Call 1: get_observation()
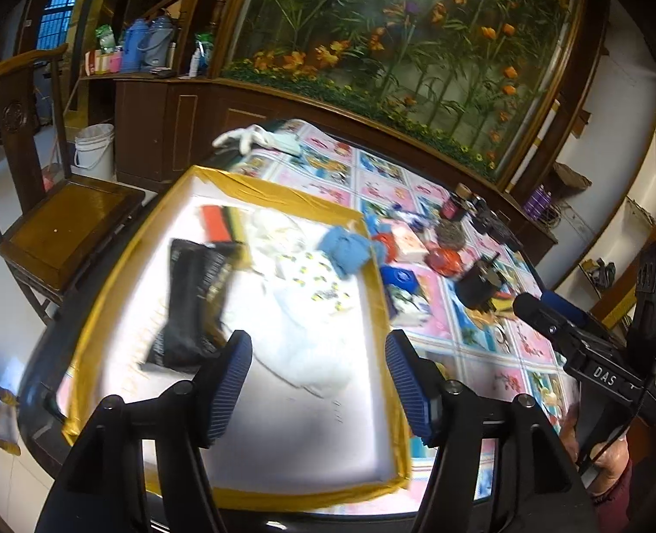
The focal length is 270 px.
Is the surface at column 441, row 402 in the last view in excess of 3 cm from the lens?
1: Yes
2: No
1
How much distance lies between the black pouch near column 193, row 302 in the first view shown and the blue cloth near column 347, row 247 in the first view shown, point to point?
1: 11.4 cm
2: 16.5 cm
2
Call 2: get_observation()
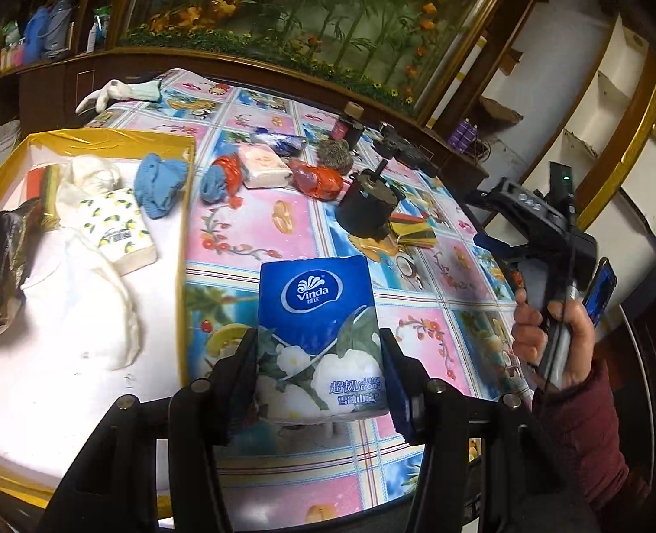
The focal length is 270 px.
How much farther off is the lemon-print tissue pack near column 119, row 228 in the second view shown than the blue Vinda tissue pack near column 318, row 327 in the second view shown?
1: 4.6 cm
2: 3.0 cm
1
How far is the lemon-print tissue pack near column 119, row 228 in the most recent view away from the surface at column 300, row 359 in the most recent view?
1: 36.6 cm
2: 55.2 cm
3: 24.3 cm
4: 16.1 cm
4
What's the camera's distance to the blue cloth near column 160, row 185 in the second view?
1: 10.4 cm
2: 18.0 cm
2
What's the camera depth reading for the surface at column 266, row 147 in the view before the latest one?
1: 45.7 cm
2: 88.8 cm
1
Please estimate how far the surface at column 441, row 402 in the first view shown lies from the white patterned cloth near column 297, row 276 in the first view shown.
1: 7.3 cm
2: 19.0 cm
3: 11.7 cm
2
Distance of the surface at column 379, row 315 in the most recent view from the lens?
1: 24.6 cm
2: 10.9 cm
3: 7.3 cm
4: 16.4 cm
1
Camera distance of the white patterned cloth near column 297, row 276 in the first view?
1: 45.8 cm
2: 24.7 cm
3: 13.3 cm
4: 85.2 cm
2
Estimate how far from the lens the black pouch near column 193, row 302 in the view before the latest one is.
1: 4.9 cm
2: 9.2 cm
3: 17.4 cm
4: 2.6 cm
3
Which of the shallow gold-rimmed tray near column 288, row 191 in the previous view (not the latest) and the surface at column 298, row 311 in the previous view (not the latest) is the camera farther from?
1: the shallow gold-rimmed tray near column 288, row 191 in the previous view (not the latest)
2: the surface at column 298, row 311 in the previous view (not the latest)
1
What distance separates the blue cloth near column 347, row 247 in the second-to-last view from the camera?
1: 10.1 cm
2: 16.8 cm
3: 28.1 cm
3
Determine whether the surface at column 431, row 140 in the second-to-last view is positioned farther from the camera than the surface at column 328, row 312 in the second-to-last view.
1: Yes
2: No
1
